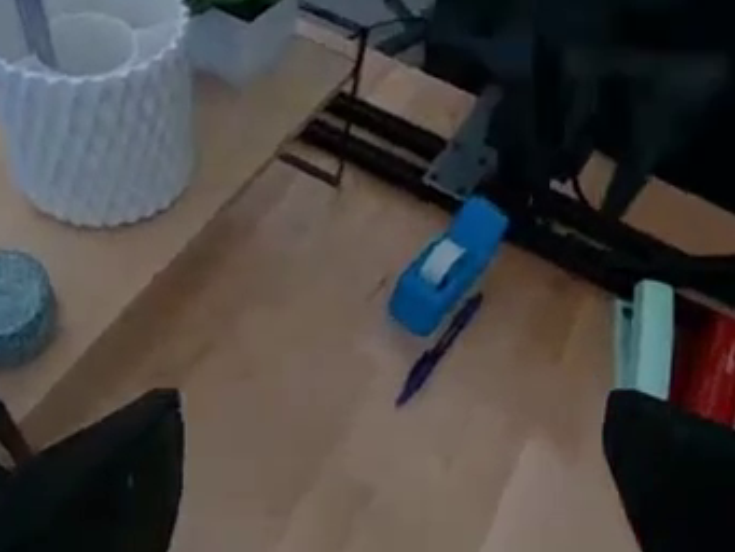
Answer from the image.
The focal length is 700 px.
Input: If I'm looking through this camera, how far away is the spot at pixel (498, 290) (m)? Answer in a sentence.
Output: The camera sees the spot at pixel (498, 290) at a depth of 0.666 m.
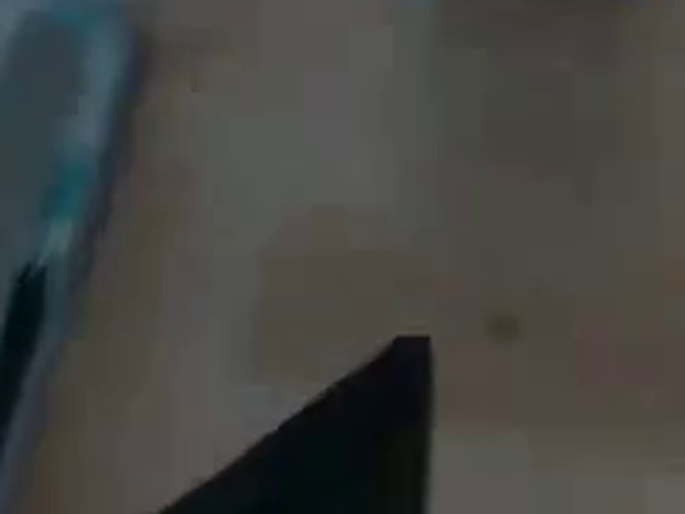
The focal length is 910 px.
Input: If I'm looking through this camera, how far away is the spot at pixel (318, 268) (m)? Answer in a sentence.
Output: The camera sees the spot at pixel (318, 268) at a depth of 0.158 m.
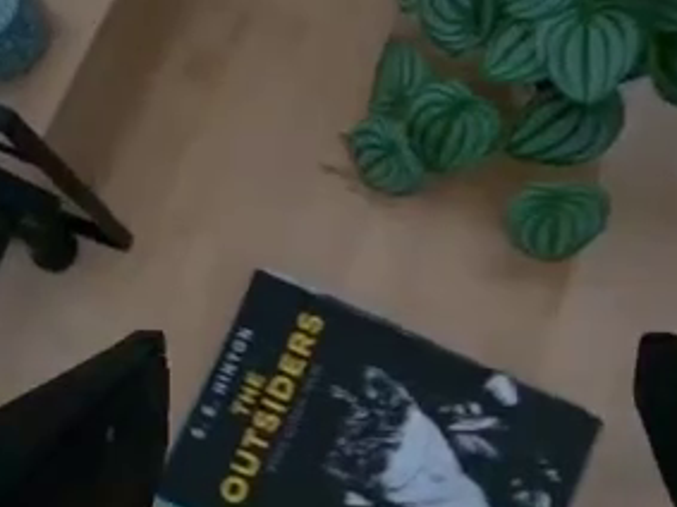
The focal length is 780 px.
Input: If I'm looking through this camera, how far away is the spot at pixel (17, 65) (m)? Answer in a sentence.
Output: The camera sees the spot at pixel (17, 65) at a depth of 0.354 m.
